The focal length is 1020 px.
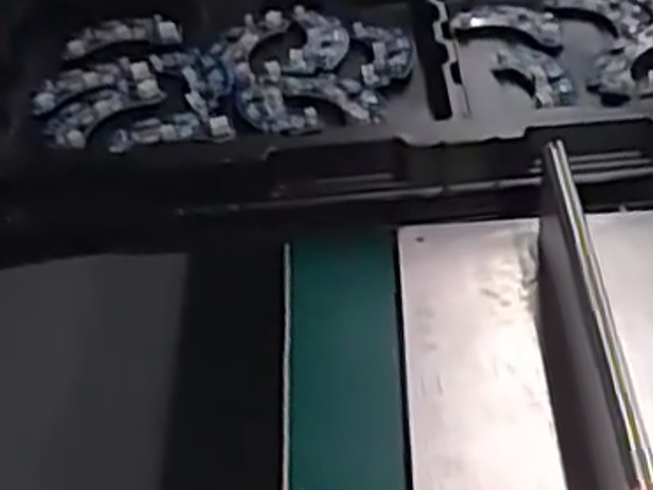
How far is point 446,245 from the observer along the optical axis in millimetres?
473

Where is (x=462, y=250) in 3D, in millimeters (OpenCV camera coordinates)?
(63, 2, 469)

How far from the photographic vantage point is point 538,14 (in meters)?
0.58

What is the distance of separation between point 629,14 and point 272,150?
0.23 meters

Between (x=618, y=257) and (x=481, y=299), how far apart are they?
0.232 ft

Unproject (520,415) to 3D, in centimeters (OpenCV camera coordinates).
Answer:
(7.5, 6.6, 39.3)

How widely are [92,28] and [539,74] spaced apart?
0.835 ft

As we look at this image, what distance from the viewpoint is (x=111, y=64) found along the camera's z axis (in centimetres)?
57.0

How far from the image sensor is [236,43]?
572 mm

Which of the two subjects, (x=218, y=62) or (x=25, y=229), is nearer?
(x=25, y=229)

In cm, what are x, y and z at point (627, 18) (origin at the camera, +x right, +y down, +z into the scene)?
(17.2, -13.0, 56.2)

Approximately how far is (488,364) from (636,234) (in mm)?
113

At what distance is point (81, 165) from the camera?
0.49m

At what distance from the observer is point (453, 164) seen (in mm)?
476

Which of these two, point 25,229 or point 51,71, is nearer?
point 25,229

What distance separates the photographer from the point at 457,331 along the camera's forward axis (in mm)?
430

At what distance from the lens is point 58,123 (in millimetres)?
537

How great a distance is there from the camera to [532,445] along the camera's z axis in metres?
0.38

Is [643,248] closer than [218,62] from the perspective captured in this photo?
Yes

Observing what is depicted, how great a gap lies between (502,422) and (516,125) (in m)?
0.15

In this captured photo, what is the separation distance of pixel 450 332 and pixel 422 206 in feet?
0.25
